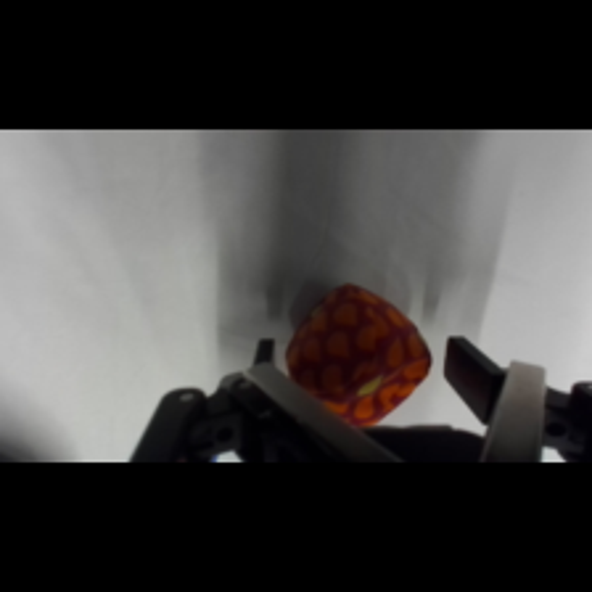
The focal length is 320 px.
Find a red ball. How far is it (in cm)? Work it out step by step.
Pixel: (358, 355)
Edge pixels: (310, 316), (409, 396)
Apparent size = sqrt((409 - 310)^2 + (396 - 316)^2) = 127 px
Real size ≈ 5.8 cm
Distance from the camera = focal length * real size / apparent size = 320 * 5.8 / 127 = 14.6 cm
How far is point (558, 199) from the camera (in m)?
0.172
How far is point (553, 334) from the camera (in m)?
0.192
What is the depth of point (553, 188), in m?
0.171
